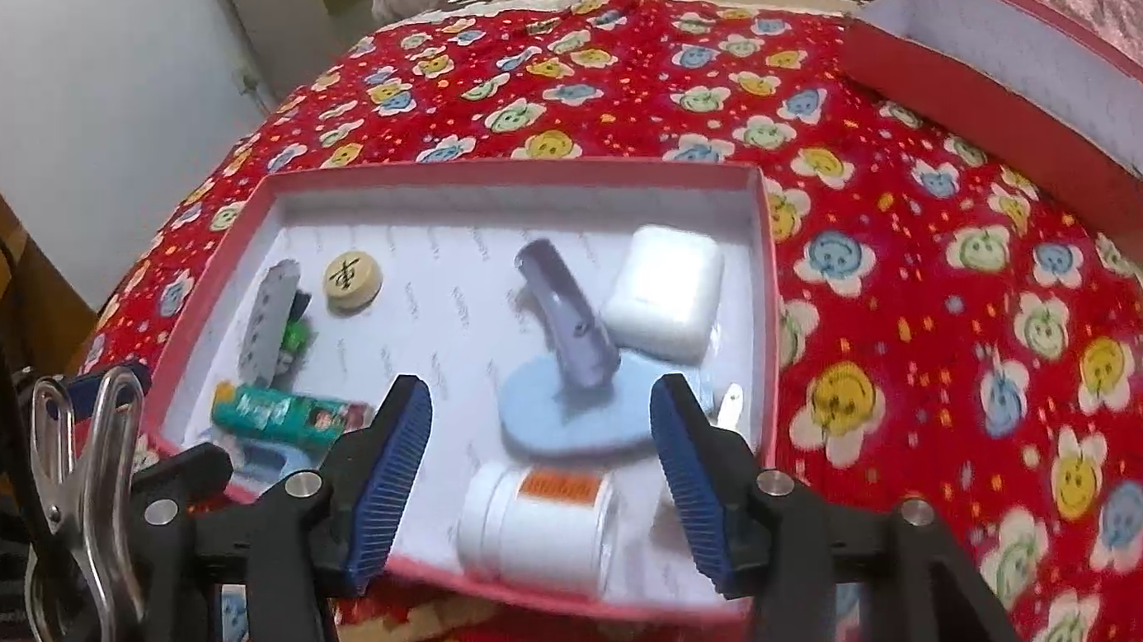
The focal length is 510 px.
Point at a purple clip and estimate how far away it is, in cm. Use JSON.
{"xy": [572, 321], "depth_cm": 18.7}
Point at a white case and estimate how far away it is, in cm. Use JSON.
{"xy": [665, 292], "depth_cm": 18.6}
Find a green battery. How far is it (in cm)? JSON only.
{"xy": [279, 413], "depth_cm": 19.0}
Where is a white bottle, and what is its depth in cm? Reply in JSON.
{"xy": [535, 522], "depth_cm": 12.9}
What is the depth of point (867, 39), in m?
0.274
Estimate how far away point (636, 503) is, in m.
0.160
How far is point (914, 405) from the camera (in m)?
0.147
